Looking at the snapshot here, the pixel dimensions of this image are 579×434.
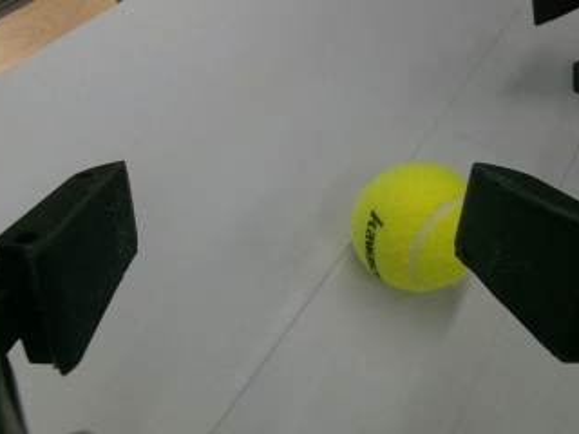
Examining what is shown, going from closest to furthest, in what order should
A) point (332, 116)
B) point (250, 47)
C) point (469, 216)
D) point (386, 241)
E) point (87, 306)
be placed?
point (87, 306)
point (469, 216)
point (386, 241)
point (332, 116)
point (250, 47)

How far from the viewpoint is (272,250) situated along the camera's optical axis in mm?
233

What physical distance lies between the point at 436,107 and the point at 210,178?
18.2cm

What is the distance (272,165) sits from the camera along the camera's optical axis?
0.266 metres

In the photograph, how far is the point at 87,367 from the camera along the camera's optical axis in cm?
19.2

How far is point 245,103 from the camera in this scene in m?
0.295

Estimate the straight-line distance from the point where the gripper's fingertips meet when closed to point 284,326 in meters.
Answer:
0.121

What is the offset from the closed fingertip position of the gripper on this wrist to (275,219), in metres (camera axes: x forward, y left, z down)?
(0.136, 0.008, 0.006)

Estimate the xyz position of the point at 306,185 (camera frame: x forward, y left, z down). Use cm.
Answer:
(26.0, -1.1, -2.1)

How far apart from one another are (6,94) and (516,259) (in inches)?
13.76

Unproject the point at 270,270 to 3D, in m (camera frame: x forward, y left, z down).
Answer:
(0.227, 0.011, 0.031)

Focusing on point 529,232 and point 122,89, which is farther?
point 122,89

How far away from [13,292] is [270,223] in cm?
18.1

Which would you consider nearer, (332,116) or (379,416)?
(379,416)

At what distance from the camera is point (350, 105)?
301 mm

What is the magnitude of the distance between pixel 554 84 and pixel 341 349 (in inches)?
11.38

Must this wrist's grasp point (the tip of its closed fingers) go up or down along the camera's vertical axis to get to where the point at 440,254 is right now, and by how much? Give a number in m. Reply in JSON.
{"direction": "down", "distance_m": 0.021}

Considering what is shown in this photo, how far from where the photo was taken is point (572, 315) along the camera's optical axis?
7.2 cm

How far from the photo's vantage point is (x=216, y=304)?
0.701ft

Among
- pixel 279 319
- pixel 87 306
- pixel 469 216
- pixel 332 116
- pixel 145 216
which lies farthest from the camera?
pixel 332 116

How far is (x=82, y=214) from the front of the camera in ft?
0.244

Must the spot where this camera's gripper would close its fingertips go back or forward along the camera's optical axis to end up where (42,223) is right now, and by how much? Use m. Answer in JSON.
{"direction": "back", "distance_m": 0.039}

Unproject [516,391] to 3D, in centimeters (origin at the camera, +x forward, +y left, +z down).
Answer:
(20.2, -11.4, 8.8)

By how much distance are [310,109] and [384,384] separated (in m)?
0.194

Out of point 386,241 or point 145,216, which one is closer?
point 386,241

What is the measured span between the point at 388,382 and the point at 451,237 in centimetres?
8.0

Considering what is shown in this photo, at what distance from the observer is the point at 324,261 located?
232 mm
